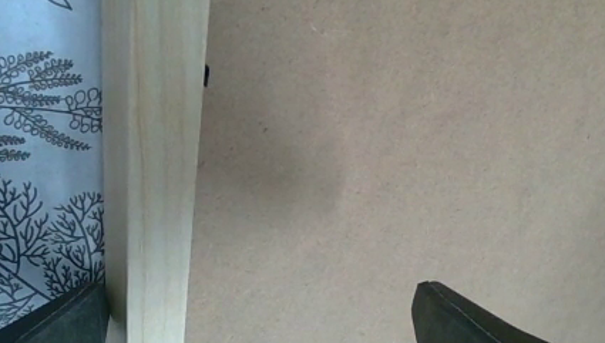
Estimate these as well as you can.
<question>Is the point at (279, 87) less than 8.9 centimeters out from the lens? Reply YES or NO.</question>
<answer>NO</answer>
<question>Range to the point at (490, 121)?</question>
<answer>Approximately 19.1 centimeters</answer>
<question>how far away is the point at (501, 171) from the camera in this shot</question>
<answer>Approximately 20.8 centimeters</answer>
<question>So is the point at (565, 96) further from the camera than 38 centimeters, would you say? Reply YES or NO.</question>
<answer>NO</answer>
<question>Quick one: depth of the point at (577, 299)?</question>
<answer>Approximately 30.4 centimeters</answer>
